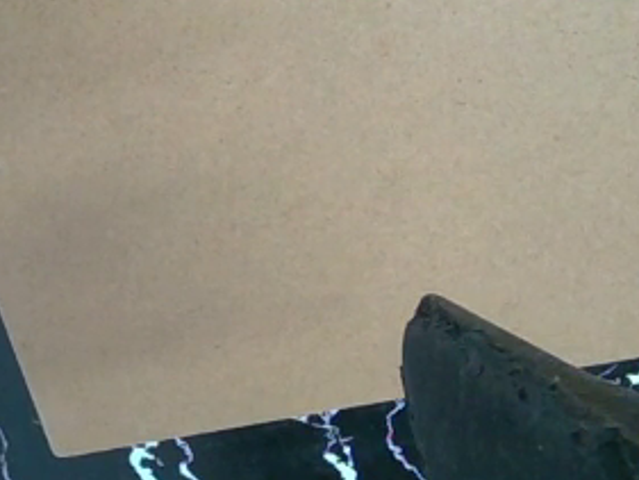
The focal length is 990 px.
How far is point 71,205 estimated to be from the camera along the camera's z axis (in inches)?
10.33

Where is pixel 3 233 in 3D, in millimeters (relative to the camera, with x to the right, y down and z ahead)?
(-88, -2, 264)

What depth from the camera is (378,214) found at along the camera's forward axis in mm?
276

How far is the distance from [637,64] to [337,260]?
9.1cm

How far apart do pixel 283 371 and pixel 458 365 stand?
0.169m

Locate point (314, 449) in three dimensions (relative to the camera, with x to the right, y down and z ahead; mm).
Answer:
(-3, 65, 317)

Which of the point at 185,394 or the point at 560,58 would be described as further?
the point at 185,394

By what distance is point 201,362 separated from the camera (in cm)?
29.2

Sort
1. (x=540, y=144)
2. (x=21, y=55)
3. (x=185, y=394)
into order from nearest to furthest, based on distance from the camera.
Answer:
(x=21, y=55), (x=540, y=144), (x=185, y=394)

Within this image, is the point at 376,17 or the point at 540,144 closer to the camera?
the point at 376,17

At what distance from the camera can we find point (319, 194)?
27.0cm

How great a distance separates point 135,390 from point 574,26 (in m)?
0.158

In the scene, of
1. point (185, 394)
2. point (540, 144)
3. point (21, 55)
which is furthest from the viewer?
point (185, 394)

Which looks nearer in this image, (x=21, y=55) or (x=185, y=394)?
(x=21, y=55)

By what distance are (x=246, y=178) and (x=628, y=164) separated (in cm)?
10.0

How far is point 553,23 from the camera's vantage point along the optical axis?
10.09 inches

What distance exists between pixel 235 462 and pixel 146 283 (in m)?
0.074

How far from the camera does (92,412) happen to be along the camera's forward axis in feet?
0.973

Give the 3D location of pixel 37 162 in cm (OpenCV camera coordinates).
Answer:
(-7.5, -2.1, 25.5)

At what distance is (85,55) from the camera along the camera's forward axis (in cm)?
24.3

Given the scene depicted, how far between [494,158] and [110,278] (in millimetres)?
109

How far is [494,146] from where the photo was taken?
0.885 ft

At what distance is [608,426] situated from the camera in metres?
0.098
